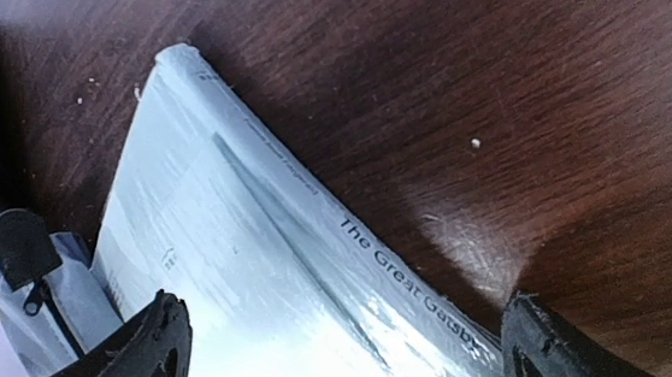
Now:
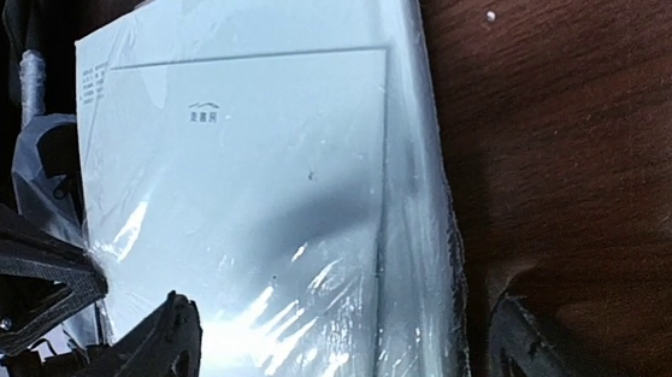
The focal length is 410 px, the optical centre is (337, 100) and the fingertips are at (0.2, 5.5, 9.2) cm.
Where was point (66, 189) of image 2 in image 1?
[40, 300]
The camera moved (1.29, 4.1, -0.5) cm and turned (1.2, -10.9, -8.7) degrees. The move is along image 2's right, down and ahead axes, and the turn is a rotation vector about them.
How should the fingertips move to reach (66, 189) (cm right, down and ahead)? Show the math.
In image 1: (40, 300)
Lens distortion: too large to triangulate
Depth by eye: about 20.1 cm
Right of the camera: about -15.9 cm
Down from the camera: about 5.2 cm
Offset = (right, down, depth) - fingertips = (-15.9, 5.2, 20.1) - (0.2, 5.5, 9.2) = (-16.1, -0.3, 10.9) cm
Between the fingers? no
